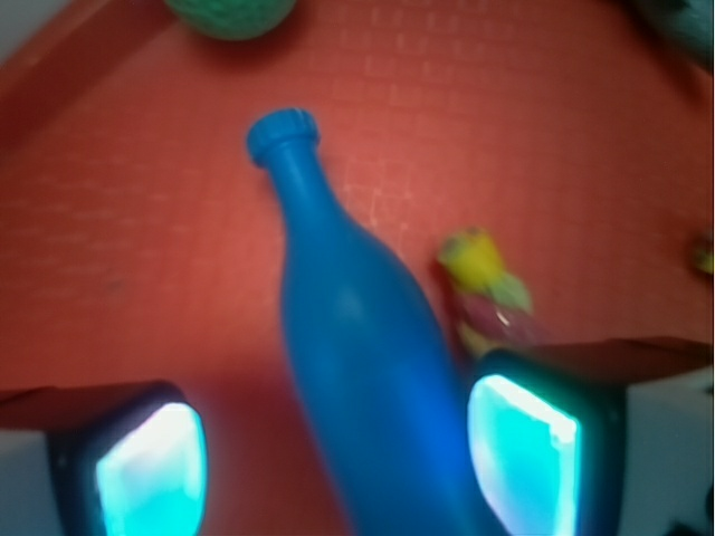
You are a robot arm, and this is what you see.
(1) Estimate how far from the lens the point at [171, 109] is. Report lengths in millimeters.
Solution: approximately 104 millimetres
(2) the point at [438, 400] vs the point at [256, 50], which is further away
Solution: the point at [256, 50]
(3) How far is the point at [171, 109] to the point at [256, 50] (millimeters)?
Solution: approximately 30 millimetres
